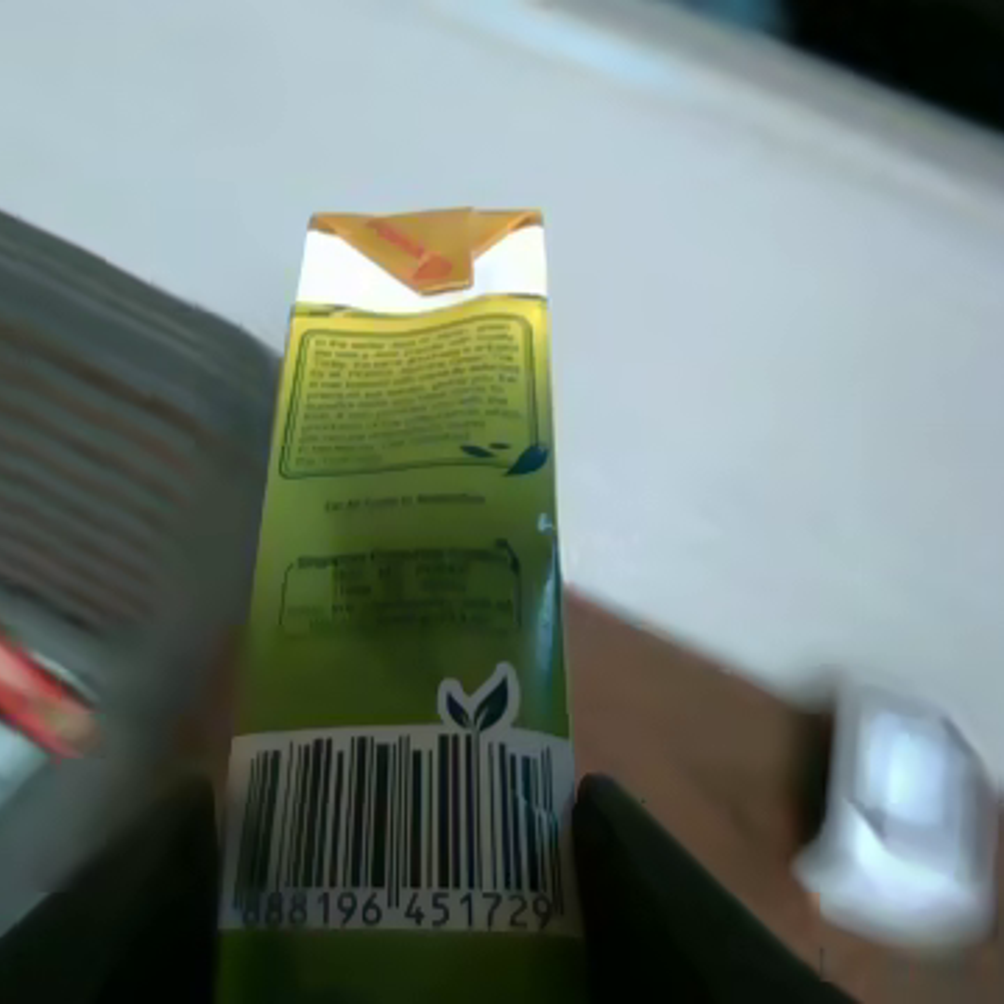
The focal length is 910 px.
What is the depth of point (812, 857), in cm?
57.3
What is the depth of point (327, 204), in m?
0.555
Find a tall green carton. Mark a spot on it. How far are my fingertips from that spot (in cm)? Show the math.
Where the fingertips would meet: pixel (371, 824), depth ≈ 9.5 cm
Tall green carton: pixel (416, 475), depth ≈ 9.8 cm
Ahead = object depth - fingertip depth = 9.8 - 9.5 = 0.3 cm
Right of the fingertips ≈ 0.5 cm
Down from the fingertips ≈ -3.7 cm
Straight-line distance = √(ahead² + right² + down²) = √(0.3² + 0.5² + (-3.7)²) = 3.7 cm
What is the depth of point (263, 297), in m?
0.626
